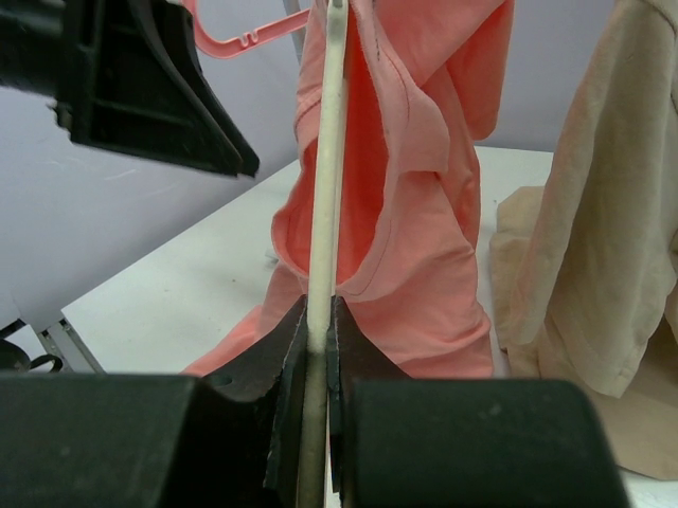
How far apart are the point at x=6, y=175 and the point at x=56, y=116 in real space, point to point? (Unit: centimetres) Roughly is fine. 55 centimeters
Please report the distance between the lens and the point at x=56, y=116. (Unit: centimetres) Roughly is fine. 22 centimeters
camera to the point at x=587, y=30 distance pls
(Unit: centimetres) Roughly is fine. 57 centimeters
